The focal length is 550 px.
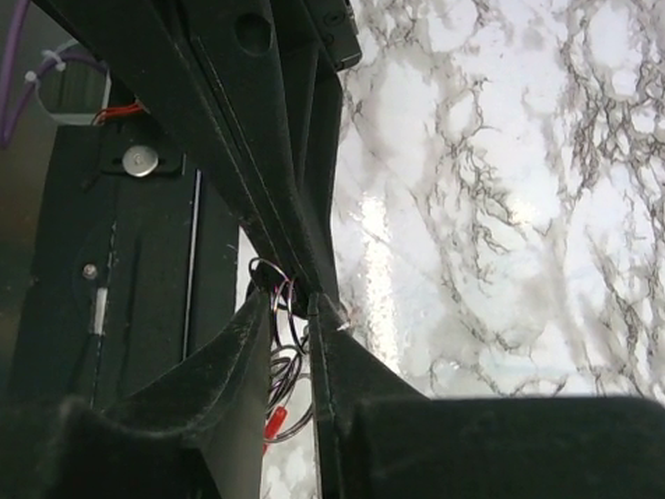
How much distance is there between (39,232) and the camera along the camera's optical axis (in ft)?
1.414

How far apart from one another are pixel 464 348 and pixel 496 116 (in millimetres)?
213

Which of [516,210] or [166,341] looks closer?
[166,341]

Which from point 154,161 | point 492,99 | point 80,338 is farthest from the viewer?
point 492,99

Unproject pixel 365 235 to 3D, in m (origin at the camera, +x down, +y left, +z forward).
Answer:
(-0.012, -0.026, 0.448)

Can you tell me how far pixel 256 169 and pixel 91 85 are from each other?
16.71 inches

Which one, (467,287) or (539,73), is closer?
(467,287)

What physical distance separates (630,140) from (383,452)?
0.540 m

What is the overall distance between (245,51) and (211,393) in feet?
0.261

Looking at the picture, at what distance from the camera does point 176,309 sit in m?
0.419

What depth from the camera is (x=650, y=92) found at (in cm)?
51.2

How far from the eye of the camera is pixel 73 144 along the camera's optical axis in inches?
18.09

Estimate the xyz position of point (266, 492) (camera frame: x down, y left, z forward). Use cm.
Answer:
(16.6, 4.6, 37.7)

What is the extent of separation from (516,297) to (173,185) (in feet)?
0.956

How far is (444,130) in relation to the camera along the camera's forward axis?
48.7 cm

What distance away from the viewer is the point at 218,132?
0.134 metres

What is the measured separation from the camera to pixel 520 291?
1.436 ft

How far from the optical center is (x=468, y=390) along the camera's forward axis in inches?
16.10

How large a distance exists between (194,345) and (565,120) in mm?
375

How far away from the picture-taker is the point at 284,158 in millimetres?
138

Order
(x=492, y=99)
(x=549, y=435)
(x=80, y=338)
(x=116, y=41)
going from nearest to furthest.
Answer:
(x=549, y=435) → (x=116, y=41) → (x=80, y=338) → (x=492, y=99)

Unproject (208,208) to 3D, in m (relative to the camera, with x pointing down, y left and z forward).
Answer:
(-0.034, 0.103, 0.451)

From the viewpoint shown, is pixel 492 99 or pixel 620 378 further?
pixel 492 99
